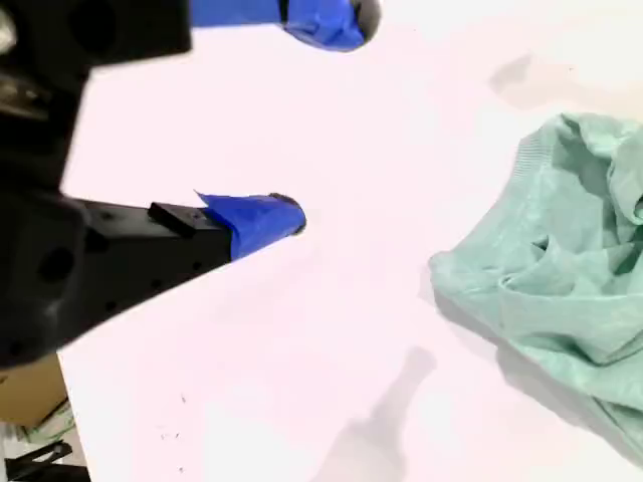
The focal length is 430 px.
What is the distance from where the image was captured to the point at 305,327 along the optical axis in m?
0.262

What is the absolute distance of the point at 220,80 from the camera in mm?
408

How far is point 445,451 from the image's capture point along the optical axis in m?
0.197

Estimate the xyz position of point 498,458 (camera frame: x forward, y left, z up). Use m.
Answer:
(0.185, -0.064, -0.104)

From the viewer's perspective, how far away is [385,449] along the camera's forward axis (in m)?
0.213

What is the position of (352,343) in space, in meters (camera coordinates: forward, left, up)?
(0.240, -0.005, -0.068)

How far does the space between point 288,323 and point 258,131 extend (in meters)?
0.178

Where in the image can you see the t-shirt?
[563,271]

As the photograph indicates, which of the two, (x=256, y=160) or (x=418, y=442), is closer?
(x=418, y=442)

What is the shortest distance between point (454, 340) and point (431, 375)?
0.021 m

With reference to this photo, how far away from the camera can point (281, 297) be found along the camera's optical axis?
0.924 ft

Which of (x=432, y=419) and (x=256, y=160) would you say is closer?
(x=432, y=419)

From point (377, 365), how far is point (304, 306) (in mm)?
63

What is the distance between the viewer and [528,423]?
0.182 m

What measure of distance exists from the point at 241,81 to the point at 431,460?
346 millimetres

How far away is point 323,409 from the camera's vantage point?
23.9 centimetres

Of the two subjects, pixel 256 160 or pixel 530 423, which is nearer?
pixel 530 423

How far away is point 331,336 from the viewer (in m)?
0.249
